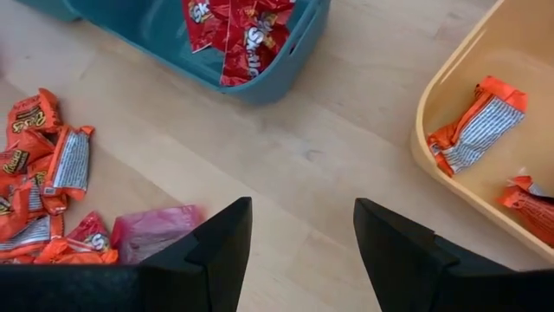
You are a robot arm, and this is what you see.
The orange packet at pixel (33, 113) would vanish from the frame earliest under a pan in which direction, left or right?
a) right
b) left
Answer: a) right
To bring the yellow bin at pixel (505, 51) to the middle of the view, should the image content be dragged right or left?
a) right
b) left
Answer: b) left
